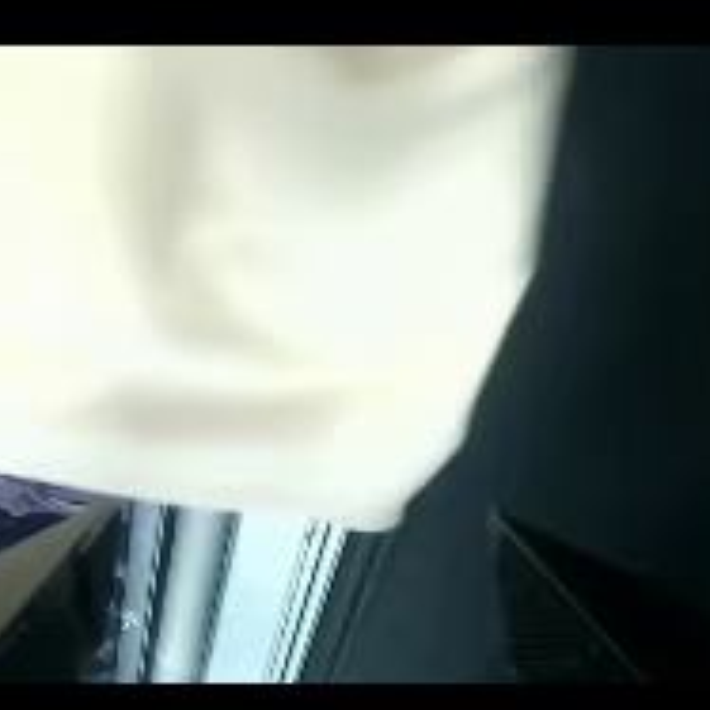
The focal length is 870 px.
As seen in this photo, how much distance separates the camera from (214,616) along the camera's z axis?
357mm

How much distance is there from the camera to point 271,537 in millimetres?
327

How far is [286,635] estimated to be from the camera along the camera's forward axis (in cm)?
36.2

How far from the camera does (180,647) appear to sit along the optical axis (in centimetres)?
36.8

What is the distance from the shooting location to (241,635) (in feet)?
1.192

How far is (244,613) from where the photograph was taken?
354 mm

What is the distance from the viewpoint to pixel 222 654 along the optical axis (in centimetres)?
37.1

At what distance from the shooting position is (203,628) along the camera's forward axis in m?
0.361
